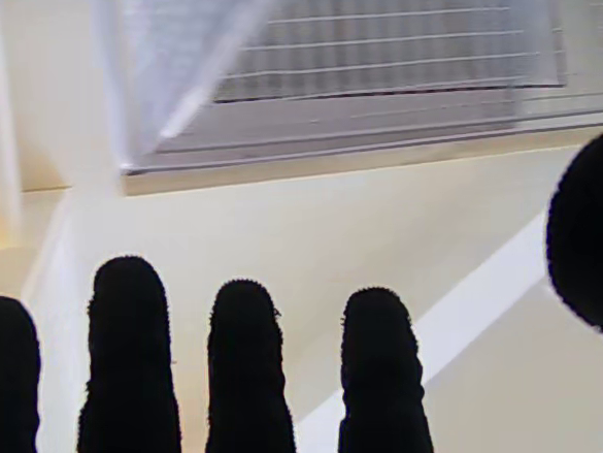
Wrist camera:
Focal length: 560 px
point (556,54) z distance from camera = 56.4 cm
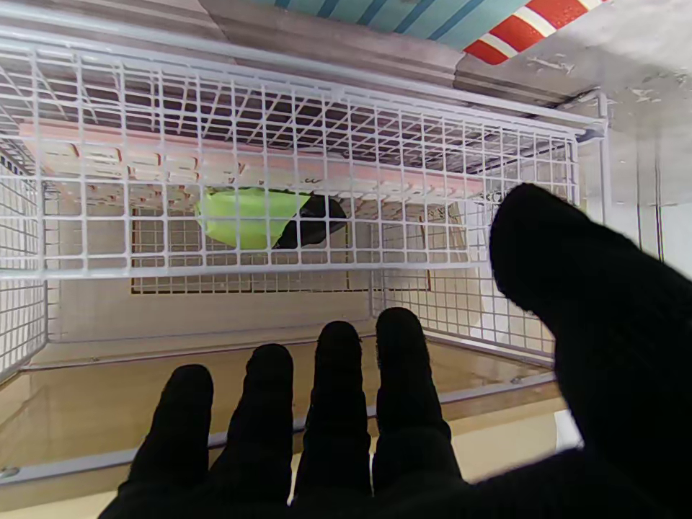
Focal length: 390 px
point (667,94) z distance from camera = 22.7 cm
